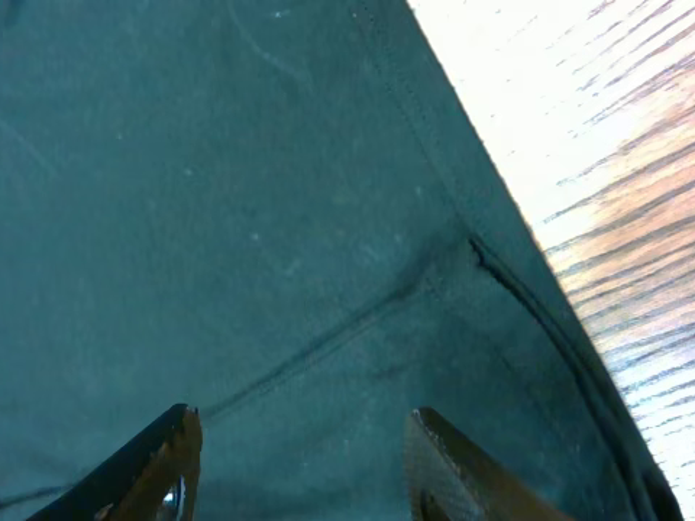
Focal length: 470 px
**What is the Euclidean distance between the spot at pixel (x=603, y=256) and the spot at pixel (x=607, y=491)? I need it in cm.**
~9 cm

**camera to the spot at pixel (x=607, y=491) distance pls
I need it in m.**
0.18 m, roughly.

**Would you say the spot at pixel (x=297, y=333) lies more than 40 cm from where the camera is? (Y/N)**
N

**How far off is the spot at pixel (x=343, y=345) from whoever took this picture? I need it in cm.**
It's roughly 20 cm from the lens.

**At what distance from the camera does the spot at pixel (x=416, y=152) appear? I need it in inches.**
Maybe 7 in.

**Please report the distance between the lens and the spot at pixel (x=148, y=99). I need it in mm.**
That's 211 mm.

